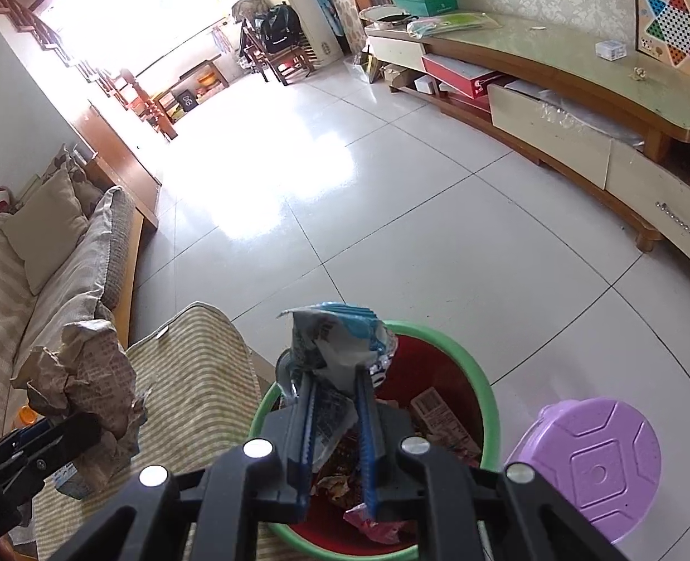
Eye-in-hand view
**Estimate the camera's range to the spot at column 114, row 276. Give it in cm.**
Its depth is about 109.8 cm.

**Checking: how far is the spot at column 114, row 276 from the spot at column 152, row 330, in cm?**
Somewhere around 27.3 cm.

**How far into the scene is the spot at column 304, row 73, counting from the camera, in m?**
The camera is 2.548 m from the spot at column 304, row 73.

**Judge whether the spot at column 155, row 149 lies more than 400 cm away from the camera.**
No

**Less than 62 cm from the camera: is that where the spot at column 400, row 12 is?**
No

